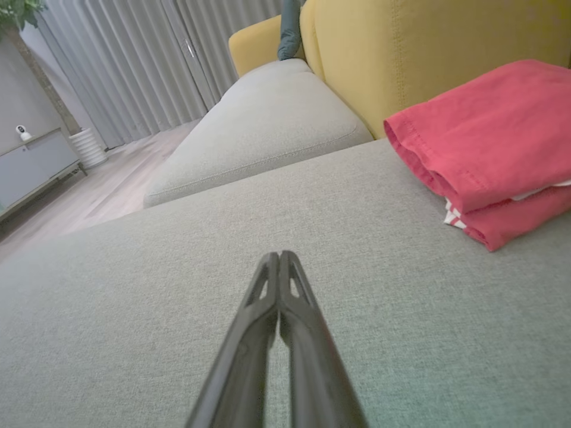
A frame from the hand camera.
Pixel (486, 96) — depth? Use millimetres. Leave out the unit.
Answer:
256
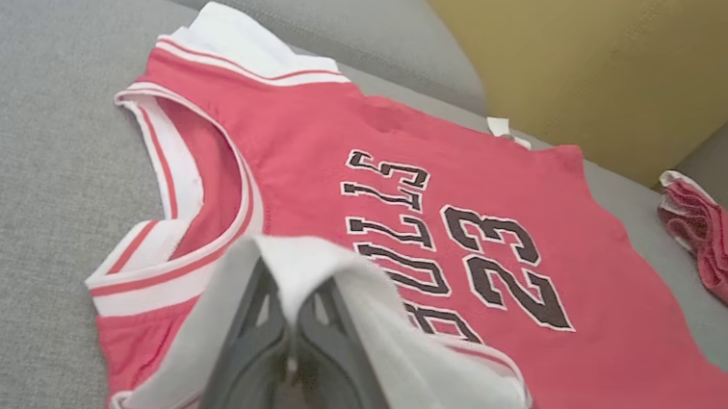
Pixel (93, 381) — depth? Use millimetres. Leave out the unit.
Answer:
160
